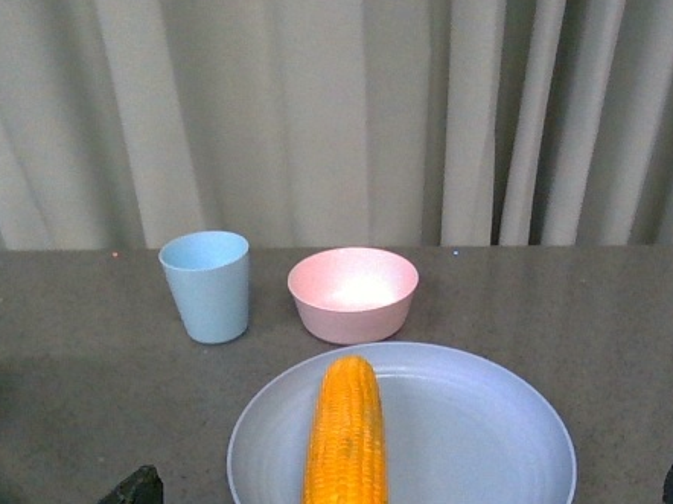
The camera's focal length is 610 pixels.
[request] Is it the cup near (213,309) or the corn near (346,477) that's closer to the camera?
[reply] The corn.
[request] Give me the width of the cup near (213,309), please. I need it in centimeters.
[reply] Around 6.4 centimeters.
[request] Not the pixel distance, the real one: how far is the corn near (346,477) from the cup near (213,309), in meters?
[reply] Around 0.233 meters.
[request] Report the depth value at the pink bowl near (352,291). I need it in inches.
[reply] Around 23.6 inches.
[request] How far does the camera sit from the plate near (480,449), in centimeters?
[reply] Around 42.1 centimeters.
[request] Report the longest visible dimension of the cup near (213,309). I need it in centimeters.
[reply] Around 9.9 centimeters.
